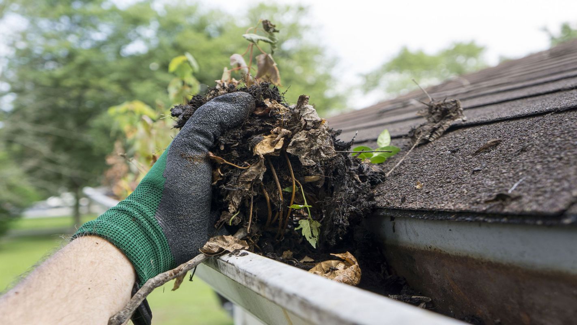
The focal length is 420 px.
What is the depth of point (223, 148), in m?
0.378
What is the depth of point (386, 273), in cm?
35.4
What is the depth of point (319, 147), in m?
0.362
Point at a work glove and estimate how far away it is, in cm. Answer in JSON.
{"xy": [173, 194], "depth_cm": 36.2}
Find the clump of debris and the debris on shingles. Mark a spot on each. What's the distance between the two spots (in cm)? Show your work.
Clump of debris: at (293, 186), depth ≈ 35.7 cm
Debris on shingles: at (433, 123), depth ≈ 48.7 cm
Difference in the image plane ≈ 17.7 cm
Depth difference = 48.7 − 35.7 = 13.0 cm
Total distance = √(difference in the image plane² + depth difference²) = √(17.7² + 13.0²) = 22.0 cm
